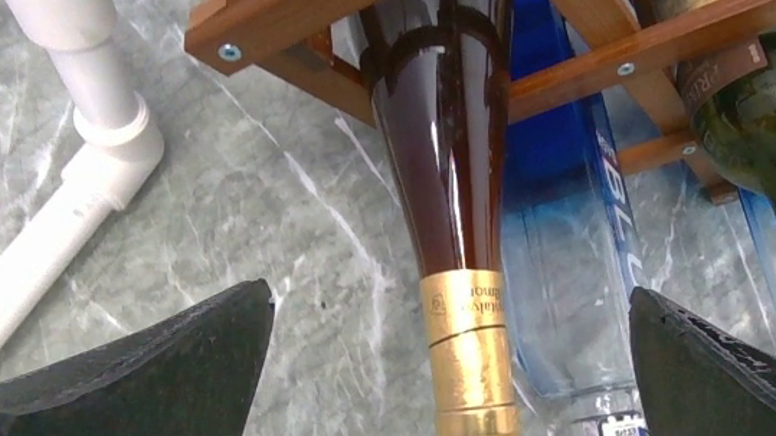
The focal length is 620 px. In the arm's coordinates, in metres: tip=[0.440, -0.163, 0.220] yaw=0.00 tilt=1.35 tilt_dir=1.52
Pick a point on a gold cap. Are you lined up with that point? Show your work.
Gold cap: pixel (464, 310)
Where the gripper would land if lowered straight down: (368, 423)
Offset right in the image ≈ 0.018 m
Offset up in the image ≈ 0.018 m
Image right, in the arm's axes = (cos(yaw), sin(yaw)) = (cos(0.00), sin(0.00)) = (1.000, 0.000)
Image up, in the arm's axes = (-sin(yaw), cos(yaw)) = (0.000, 1.000)
Move = offset right × image right + offset up × image up = 0.018 × (1.000, 0.000) + 0.018 × (0.000, 1.000) = (0.018, 0.018) m
Goal = tip + move = (0.440, -0.163) + (0.018, 0.018) = (0.458, -0.145) m
Length of the move = √(0.018² + 0.018²) = 0.025 m
Lined up (within 0.02 m)? 0.025 ≥ 0.02, so no
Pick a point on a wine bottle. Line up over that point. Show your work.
Wine bottle: pixel (431, 35)
Where the gripper would land if lowered straight down: (368, 423)
Offset right in the image ≈ -0.002 m
Offset up in the image ≈ 0.116 m
Image right, in the arm's axes = (cos(yaw), sin(yaw)) = (cos(0.00), sin(0.00)) = (1.000, 0.000)
Image up, in the arm's axes = (-sin(yaw), cos(yaw)) = (0.000, 1.000)
Move = offset right × image right + offset up × image up = -0.002 × (1.000, 0.000) + 0.116 × (0.000, 1.000) = (-0.002, 0.116) m
Goal = tip + move = (0.440, -0.163) + (-0.002, 0.116) = (0.438, -0.047) m
Length of the move = √((-0.002)² + 0.116²) = 0.116 m
Already lined up (within 0.02 m)? 0.116 ≥ 0.02, so no
